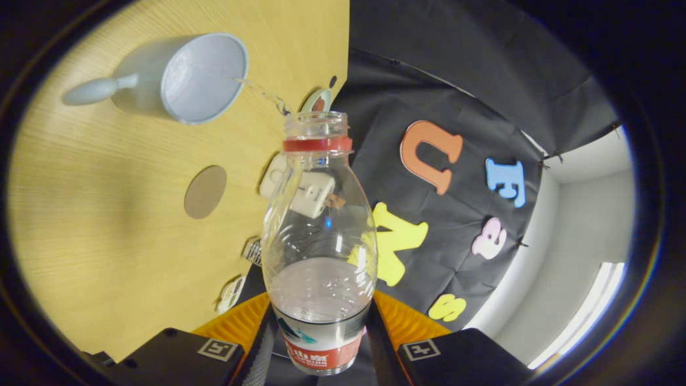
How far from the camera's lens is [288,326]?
97 millimetres

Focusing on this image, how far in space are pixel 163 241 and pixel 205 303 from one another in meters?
0.382

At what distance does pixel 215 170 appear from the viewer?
322 millimetres

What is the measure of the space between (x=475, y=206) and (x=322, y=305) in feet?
3.601

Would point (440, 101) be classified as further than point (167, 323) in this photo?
Yes

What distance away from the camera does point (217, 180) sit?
337 mm

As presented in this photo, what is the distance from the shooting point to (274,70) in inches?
13.19

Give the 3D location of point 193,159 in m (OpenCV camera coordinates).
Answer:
(-0.213, -0.061, 0.254)

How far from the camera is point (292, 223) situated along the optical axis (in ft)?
0.305

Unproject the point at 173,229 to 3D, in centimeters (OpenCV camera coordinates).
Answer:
(-26.5, 6.1, 25.6)

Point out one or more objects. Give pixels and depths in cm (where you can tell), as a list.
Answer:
- thin stream (263, 93): 34.8 cm
- wooden table (110, 241)
- bottle (319, 241): 9.2 cm
- cup (183, 77): 9.1 cm
- round coaster (205, 192): 31.3 cm

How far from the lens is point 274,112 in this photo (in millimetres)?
430

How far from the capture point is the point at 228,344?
57 mm

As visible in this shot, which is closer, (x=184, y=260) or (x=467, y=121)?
(x=184, y=260)

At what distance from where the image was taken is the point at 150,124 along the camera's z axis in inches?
5.93

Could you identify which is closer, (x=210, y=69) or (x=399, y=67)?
(x=210, y=69)

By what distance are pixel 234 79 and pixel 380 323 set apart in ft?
0.728

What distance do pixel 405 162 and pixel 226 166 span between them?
0.738 metres
